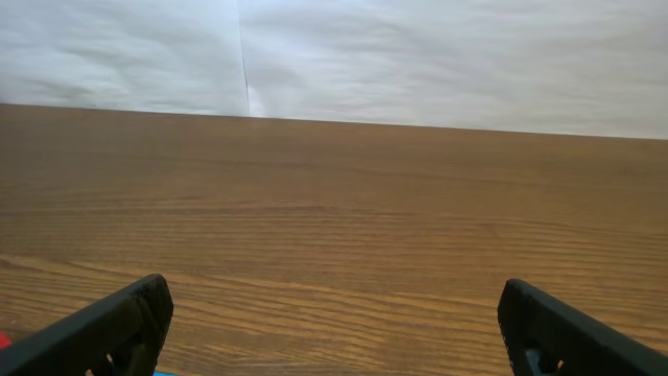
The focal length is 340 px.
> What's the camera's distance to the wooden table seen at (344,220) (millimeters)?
402 mm
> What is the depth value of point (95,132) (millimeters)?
593 mm
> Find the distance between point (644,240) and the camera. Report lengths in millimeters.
381 mm
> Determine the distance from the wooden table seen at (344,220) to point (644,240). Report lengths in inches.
13.3 in
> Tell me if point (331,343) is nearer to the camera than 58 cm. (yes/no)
yes
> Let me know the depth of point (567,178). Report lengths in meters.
0.490 m
